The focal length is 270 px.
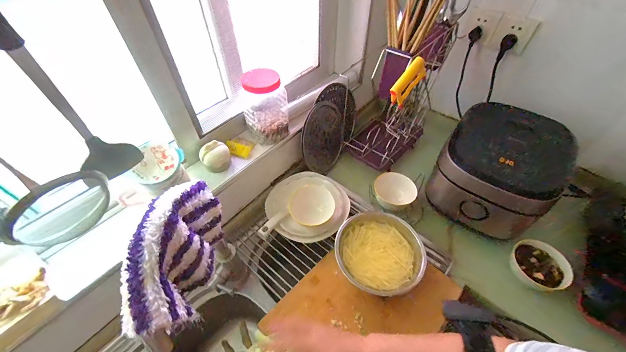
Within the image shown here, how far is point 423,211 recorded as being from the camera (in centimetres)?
74.5

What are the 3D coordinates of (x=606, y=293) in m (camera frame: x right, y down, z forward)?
(0.619, 0.248, 0.563)

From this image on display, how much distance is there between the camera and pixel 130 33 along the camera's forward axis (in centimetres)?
42.1

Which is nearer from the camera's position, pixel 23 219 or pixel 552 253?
pixel 23 219

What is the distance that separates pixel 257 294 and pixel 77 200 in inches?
15.79

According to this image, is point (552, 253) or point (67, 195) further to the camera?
point (552, 253)

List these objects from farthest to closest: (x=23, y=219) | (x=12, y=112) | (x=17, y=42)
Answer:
(x=23, y=219), (x=12, y=112), (x=17, y=42)

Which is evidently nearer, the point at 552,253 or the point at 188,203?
the point at 188,203

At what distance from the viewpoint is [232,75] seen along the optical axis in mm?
674

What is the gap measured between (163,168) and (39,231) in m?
0.206

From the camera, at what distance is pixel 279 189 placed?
29.27 inches

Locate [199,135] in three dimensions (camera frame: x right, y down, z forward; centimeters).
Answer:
(-26.4, -9.4, 62.3)

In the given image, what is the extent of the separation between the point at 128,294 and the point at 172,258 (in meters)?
0.053

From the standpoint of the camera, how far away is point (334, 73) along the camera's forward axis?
923 millimetres

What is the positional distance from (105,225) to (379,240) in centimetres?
60.6

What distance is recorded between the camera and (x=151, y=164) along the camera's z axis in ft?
1.737

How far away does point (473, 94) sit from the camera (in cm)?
83.3

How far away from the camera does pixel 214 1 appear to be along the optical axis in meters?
0.574

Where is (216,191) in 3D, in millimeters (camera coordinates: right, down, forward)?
(-244, 39, 674)

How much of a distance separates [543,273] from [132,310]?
2.474 ft

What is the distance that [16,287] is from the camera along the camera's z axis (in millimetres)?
418

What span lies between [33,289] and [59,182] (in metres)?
0.198

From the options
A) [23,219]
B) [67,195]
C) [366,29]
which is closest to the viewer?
[23,219]
